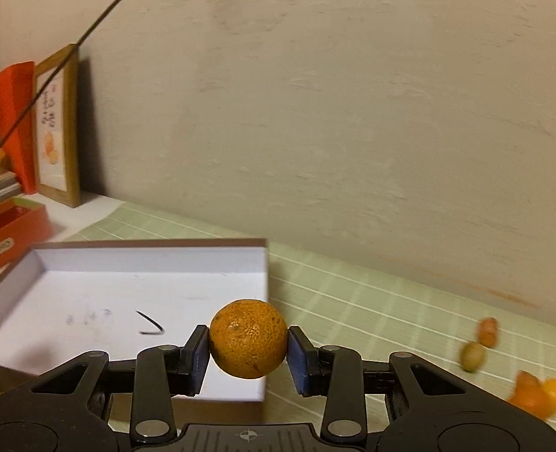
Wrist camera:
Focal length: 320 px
Which of point [10, 43] or point [261, 331] is the shorter distance from the camera?

point [261, 331]

What's the depth of point [83, 322] in this frame?

29.2 cm

how about point [305, 434], is it farther than 4 cm from the camera

yes

